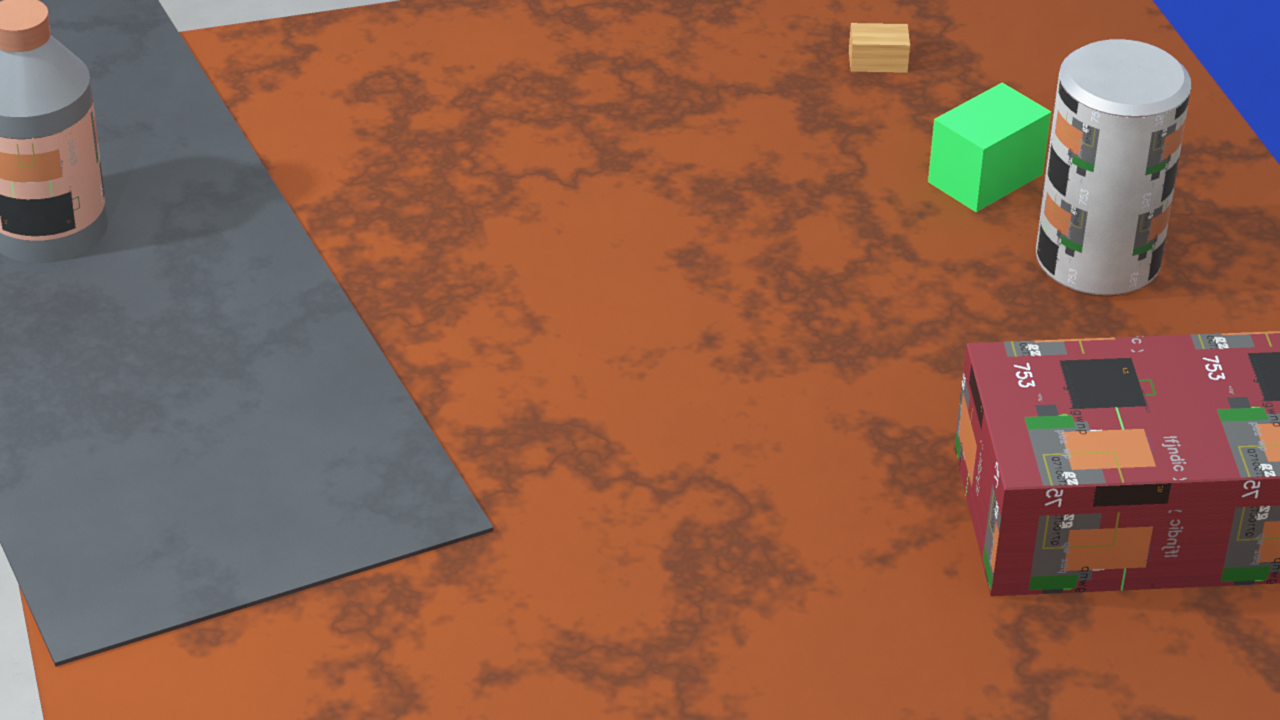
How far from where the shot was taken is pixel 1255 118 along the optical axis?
2619mm

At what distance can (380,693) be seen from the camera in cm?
130.4

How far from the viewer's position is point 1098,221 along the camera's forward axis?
1.495m

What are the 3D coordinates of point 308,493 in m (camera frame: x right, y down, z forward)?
(-0.158, 0.064, 1.399)

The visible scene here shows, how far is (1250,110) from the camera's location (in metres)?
2.611

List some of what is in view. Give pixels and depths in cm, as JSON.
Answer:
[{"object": "can", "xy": [1112, 166], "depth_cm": 147.2}]

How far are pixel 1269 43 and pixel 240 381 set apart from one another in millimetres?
1368

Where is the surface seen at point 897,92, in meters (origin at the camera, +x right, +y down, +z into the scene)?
(0.147, -0.153, 1.670)

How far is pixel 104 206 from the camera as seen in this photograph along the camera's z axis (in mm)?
1547

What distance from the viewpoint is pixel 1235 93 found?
2.593m

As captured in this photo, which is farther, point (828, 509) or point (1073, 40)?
point (1073, 40)

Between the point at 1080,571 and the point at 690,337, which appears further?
the point at 690,337

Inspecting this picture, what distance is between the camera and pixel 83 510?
1.387m

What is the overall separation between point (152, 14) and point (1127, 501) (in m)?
0.691

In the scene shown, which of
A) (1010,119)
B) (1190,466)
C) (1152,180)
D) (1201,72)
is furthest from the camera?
(1201,72)

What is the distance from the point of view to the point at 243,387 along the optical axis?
1.458 m

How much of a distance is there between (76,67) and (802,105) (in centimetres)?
41.4

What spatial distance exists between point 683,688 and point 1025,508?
6.87 inches
